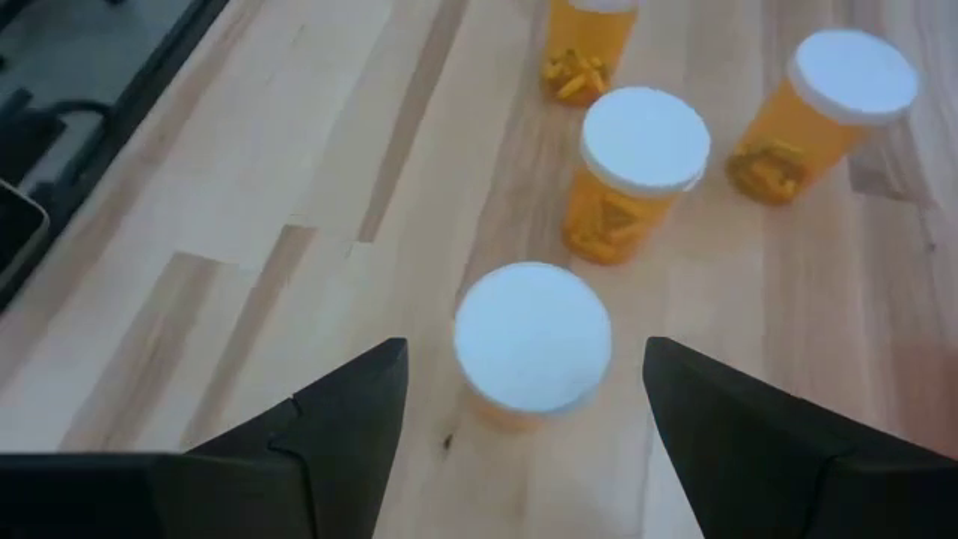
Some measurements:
jaws-to-round cap at pixel (647,141) translation (cm; use signs: + is right and up and forward) = (4.7, 3.9, 7.8)
distance, fingertips to the pill bottle at pixel (846,90) (cm) = 17.0
forward distance from fingertips along the gripper's axis to the white cap at pixel (533,327) (cm) = 2.8
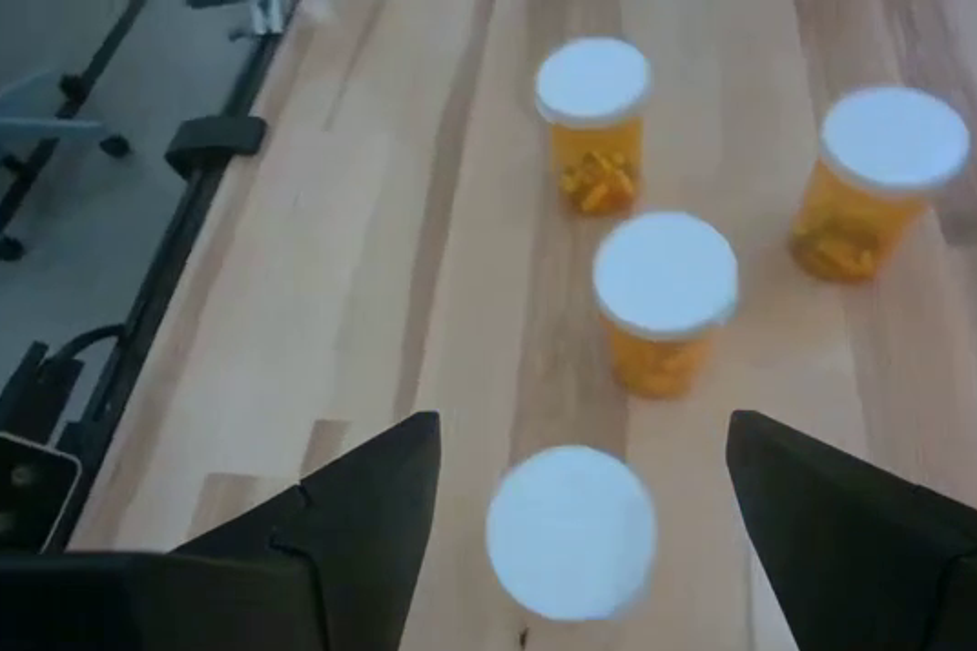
jaws-to-round cap at pixel (593,81) translation (cm; positive means right and up and forward) = (1.4, 6.6, 15.6)
distance, fingertips to the pill bottle at pixel (894,154) (cm) = 15.9
forward distance from fingertips along the gripper's axis to the white cap at pixel (569,516) (cm) = 3.3
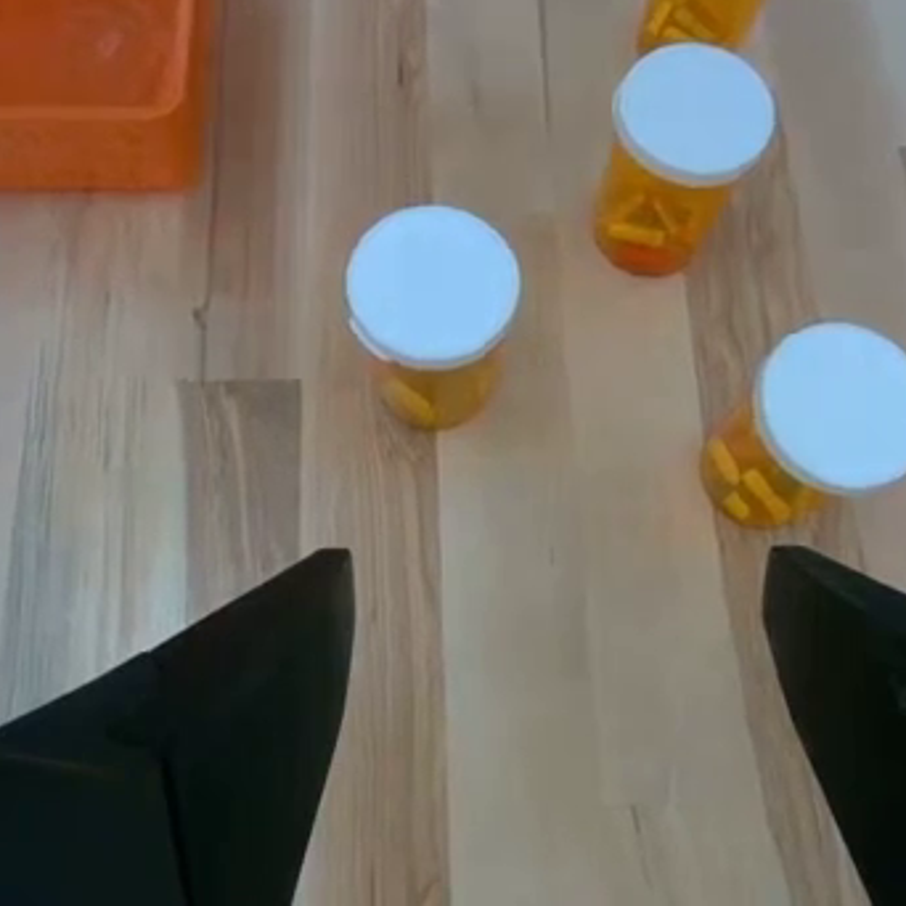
jaws-to-stray bottle at pixel (692,99) translation (cm; positive means right and up and forward) = (4.7, 6.3, 16.6)
distance, fingertips to the round white cap at pixel (841,385) (cm) = 13.8
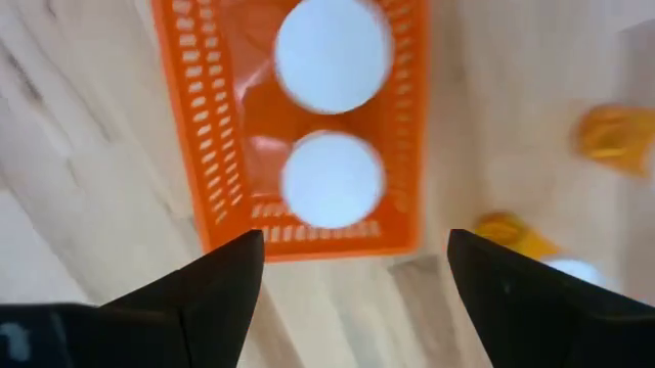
jaws-to-orange basket at pixel (242,123) translation (cm; count right and up and forward as positive) = (-6.4, 2.3, 10.7)
distance, fingertips to the white cap at pixel (333,172) (cm) = 4.5
